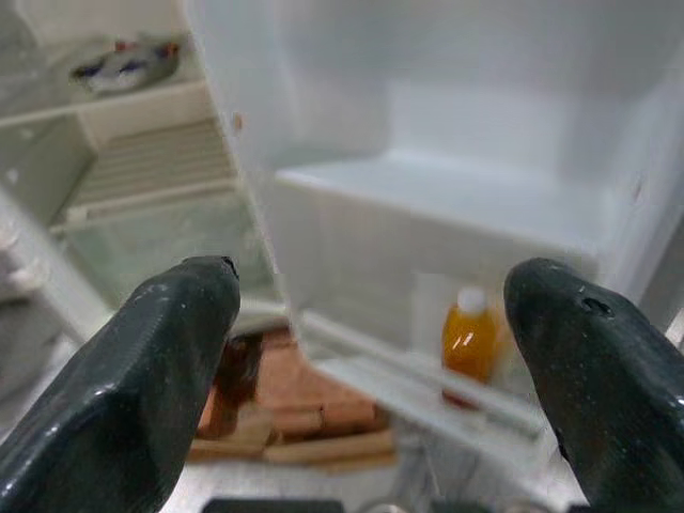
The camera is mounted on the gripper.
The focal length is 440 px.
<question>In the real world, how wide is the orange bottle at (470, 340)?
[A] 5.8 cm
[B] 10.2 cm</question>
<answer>[A] 5.8 cm</answer>
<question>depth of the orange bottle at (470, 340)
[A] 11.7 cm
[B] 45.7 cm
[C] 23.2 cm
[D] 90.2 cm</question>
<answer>[B] 45.7 cm</answer>
